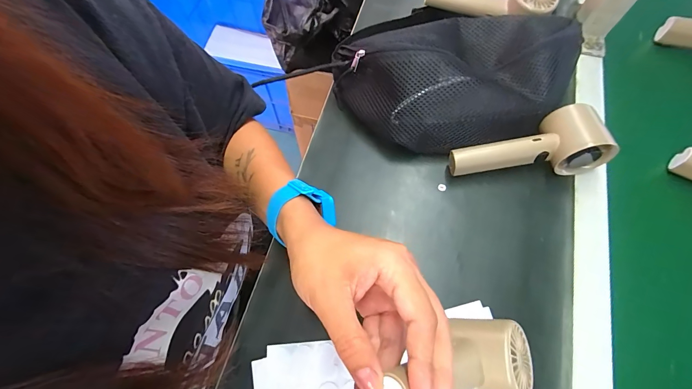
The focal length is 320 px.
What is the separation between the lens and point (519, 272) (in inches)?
12.75

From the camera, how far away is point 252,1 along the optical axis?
4.116 feet

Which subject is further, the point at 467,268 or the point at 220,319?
the point at 467,268

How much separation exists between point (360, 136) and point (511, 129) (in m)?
0.171

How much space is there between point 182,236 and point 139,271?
0.033 m

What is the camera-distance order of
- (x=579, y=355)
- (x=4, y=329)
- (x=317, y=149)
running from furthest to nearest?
1. (x=317, y=149)
2. (x=579, y=355)
3. (x=4, y=329)

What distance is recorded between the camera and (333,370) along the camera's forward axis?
0.978ft

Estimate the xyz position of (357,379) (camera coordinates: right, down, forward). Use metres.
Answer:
(0.006, 0.099, 0.174)

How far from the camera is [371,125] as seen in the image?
0.396m

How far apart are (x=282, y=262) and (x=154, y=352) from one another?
0.514ft

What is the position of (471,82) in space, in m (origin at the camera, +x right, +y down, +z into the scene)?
(0.138, -0.123, 0.354)

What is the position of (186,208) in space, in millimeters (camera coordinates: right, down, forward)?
(-111, 10, 225)

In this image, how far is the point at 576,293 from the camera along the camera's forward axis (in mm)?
316

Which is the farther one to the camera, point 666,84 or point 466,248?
point 666,84

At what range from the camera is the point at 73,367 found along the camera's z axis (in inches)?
6.80

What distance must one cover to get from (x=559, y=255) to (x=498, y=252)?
0.192 feet

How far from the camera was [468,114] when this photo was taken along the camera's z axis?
0.352 metres

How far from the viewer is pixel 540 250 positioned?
329mm

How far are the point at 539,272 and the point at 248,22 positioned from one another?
1.408m

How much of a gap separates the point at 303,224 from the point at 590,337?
287mm

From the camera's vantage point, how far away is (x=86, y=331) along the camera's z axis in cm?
18.0

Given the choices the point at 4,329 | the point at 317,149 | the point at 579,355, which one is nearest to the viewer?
the point at 4,329

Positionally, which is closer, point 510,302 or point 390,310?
point 390,310
